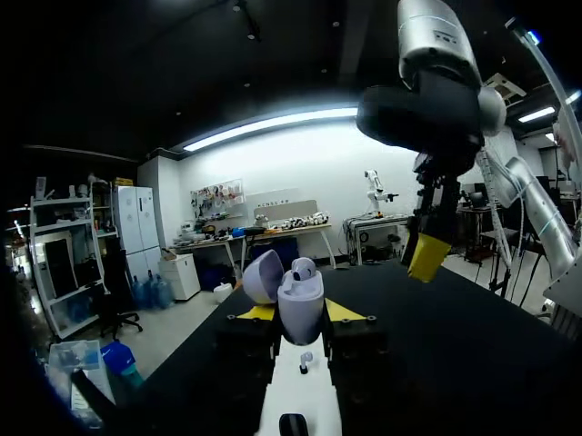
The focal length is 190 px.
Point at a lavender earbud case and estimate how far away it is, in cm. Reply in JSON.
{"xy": [300, 319], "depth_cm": 9.3}
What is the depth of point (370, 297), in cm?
43.2
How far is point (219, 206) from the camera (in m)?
3.250
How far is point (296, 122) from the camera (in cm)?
302.5
